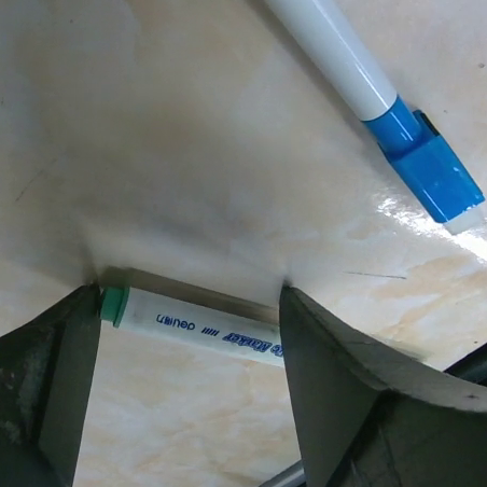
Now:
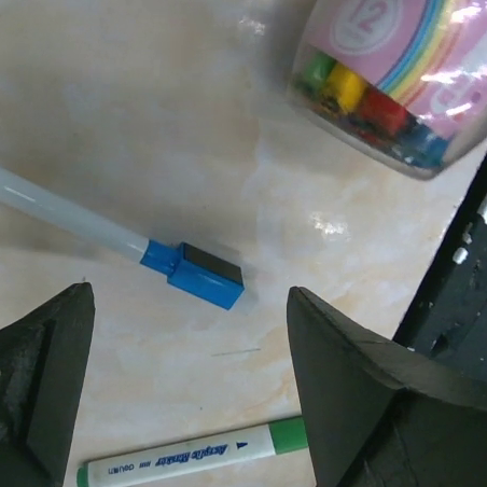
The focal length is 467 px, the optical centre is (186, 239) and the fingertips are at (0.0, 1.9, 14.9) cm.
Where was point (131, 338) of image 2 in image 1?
[261, 227]
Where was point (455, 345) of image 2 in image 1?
out of view
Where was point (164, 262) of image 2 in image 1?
[402, 131]
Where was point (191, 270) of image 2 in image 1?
[438, 156]
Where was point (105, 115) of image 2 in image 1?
out of view
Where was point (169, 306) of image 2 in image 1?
[340, 195]
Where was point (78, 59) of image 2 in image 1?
out of view
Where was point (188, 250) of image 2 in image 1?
[430, 126]
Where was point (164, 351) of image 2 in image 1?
[293, 252]
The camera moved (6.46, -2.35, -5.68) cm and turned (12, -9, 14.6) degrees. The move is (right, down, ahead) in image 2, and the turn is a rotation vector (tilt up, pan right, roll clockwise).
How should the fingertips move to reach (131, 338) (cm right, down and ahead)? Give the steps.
Same point in image 1: (261, 227)
Lens distortion: small
Corrected for the turn = (261, 227) rotated by (-12, 9, -14.6) degrees = (347, 297)
Parallax in x = 347 - 131 = 216 px
Pixels from centre = 347 - 186 = 161 px
Depth = (focal length · move right - pixels from centre · move ahead) / parallax = (467 · 6.46 - 161 · (-5.68)) / 216 = (3016.82 - (-914.48)) / 216 = 3931.3 / 216 = 18.2 cm
Right of the camera = (x - centre x) · depth / focal length = (131 - 186) · 18.2 / 467 = -2.1 cm
Down from the camera = (y - centre y) · depth / focal length = (338 - 239) · 18.2 / 467 = 3.9 cm
Offset = (right, down, depth) - fingertips = (-2.1, 3.9, 18.2) - (0.0, 1.9, 14.9) = (-2.1, 2.0, 3.3) cm
Between the fingers? no
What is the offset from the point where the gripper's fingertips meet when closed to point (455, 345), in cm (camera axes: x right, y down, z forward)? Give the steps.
Same point in image 1: out of view, so can't triangulate
Depth ≈ 18.2 cm
Right of the camera = (x - centre x) · depth / focal length = (455 - 186) · 18.2 / 467 = 10.5 cm
Down from the camera = (y - centre y) · depth / focal length = (345 - 239) · 18.2 / 467 = 4.1 cm
Offset = (right, down, depth) - fingertips = (10.5, 4.1, 18.2) - (0.0, 1.9, 14.9) = (10.5, 2.2, 3.3) cm
Between the fingers? no
